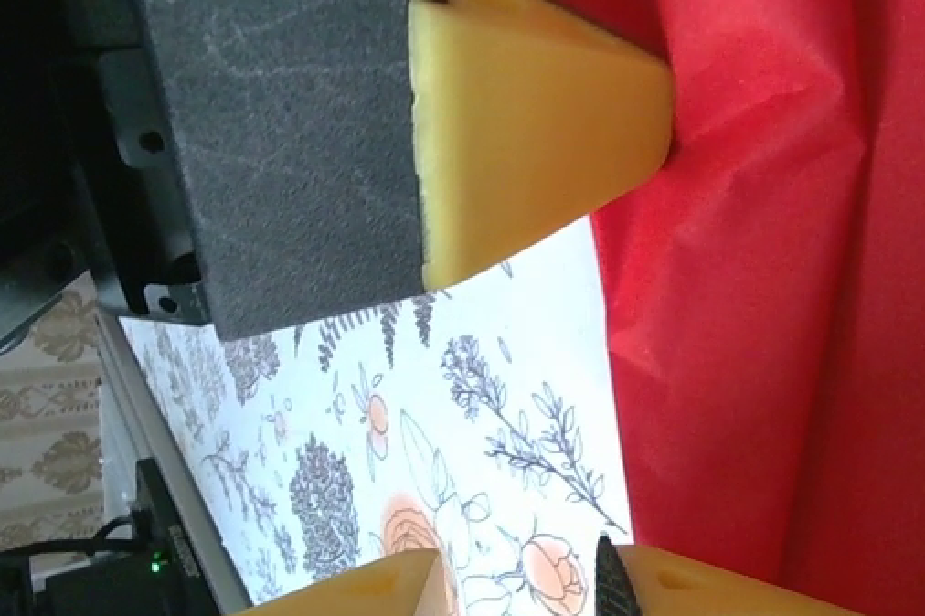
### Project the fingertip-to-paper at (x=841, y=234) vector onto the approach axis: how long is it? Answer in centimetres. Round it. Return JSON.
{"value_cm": 1}

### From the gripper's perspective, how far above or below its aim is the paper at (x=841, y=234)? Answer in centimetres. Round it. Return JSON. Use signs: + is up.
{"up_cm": 4}

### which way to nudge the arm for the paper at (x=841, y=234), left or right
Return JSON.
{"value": "right"}

